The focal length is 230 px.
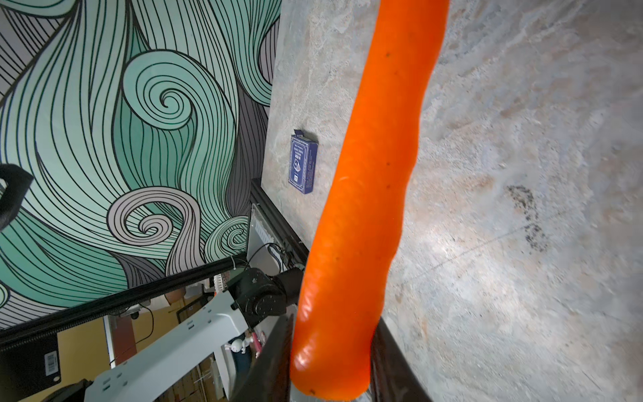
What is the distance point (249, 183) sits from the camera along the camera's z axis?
25.87 inches

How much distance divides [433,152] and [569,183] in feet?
0.357

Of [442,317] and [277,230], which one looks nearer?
[442,317]

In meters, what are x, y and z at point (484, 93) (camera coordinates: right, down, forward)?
(0.143, -0.090, 0.206)

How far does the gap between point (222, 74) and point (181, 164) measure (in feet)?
0.692

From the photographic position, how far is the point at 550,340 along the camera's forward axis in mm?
197

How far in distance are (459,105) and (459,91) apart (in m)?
0.011

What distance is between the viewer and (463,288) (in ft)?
0.808

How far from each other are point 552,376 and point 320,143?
371 mm

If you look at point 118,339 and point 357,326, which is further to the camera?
point 118,339

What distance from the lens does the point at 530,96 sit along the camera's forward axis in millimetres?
183

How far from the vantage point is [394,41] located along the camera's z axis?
70 millimetres

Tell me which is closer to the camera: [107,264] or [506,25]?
[506,25]

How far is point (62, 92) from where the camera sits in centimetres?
35.6

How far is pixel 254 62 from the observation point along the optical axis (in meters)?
0.492

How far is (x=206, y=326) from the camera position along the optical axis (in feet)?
1.141

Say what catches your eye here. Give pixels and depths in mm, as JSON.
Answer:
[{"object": "blue card box", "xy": [303, 163], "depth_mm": 406}]

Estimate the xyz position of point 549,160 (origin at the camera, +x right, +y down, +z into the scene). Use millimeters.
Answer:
(178, -29, 180)
